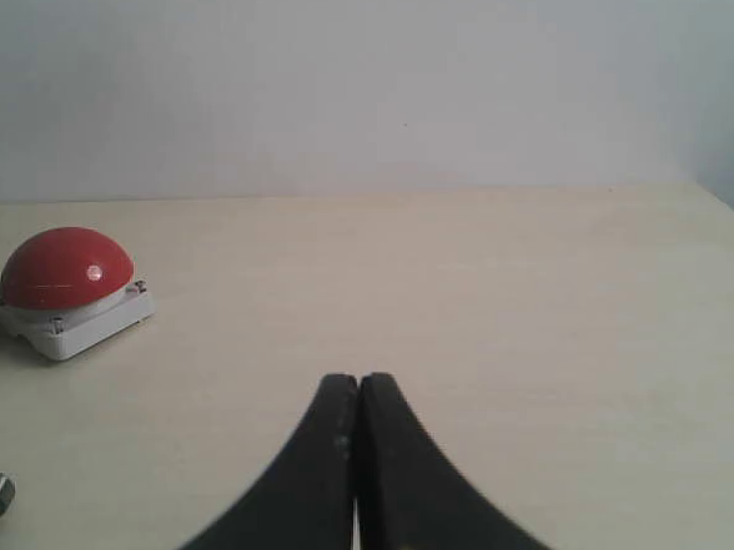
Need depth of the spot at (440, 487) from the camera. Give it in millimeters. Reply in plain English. The depth is 79 mm.
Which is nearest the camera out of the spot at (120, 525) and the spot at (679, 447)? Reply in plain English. The spot at (120, 525) is closer.
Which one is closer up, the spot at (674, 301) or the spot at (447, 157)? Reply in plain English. Closer: the spot at (674, 301)
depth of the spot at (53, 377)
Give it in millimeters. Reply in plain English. Its depth is about 428 mm.
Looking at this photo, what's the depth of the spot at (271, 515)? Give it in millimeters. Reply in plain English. The depth is 72 mm.
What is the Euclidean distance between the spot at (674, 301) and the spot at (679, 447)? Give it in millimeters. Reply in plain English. The distance is about 170 mm.
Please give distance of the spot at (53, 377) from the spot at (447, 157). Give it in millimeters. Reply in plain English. Best guess: 447 mm.
